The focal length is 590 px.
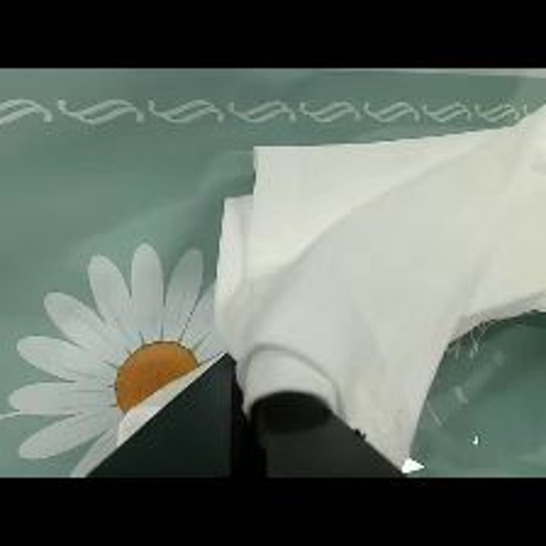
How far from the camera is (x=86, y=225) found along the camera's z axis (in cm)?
23.1

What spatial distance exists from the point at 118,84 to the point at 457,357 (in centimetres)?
23.1

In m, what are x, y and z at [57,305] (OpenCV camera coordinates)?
(-0.078, 0.009, 0.231)

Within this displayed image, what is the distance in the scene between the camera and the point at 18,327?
22.5cm

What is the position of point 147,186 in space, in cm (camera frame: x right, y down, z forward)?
(-4.4, -3.9, 24.0)

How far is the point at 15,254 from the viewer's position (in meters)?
0.221

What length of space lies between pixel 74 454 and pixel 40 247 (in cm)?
8.7

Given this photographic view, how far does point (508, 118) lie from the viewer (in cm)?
32.3

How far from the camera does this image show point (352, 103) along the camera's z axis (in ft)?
0.911

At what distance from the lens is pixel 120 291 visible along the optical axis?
24.1 cm

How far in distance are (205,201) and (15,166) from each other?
77 mm

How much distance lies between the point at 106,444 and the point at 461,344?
0.660 feet

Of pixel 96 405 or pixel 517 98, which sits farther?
pixel 517 98

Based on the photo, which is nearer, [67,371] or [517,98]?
[67,371]

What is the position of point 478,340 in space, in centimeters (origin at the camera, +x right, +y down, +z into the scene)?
(12.9, 3.3, 33.5)

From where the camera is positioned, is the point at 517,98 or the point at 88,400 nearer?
the point at 88,400

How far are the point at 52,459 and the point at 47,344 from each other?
0.158 feet

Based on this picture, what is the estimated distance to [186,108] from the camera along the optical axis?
9.55 inches

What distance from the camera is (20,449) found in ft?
0.766

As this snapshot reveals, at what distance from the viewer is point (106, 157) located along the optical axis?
23.1 cm

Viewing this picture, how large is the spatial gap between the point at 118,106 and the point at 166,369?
111 mm
